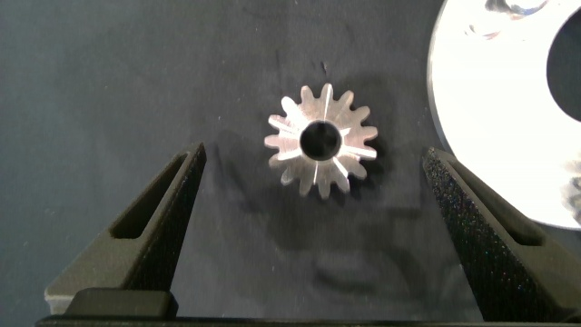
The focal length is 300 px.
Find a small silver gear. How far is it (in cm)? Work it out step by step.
Pixel: (323, 114)
Endpoints: (304, 86), (333, 182)
Size in pixels = √((333 - 304)² + (182 - 86)²) = 100 px
Actual size ≈ 4.1 cm
Depth = focal length · actual size / size in pixels = 300 · 4.1 / 100 = 12.3 cm
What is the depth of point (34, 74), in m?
0.137
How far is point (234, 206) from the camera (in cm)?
14.1
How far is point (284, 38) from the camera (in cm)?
12.8
